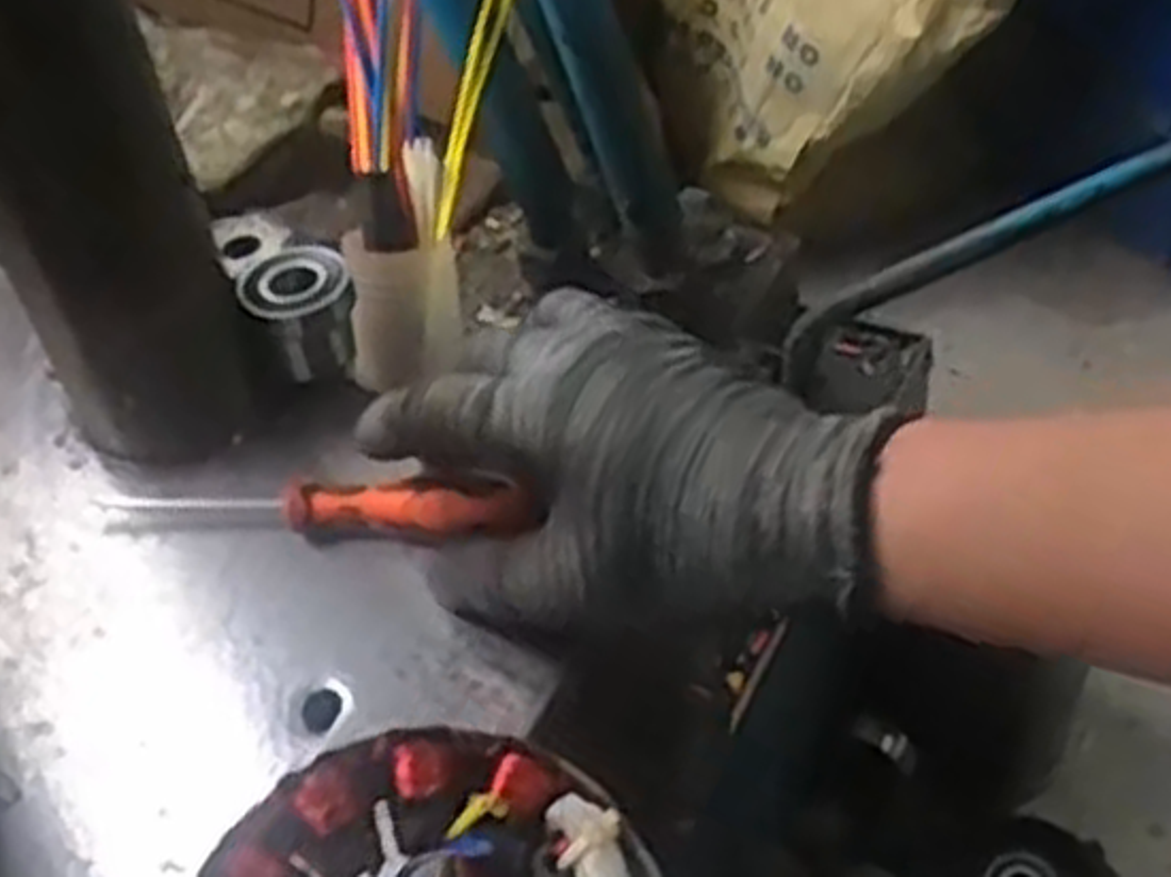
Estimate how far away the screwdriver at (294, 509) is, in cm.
50.6
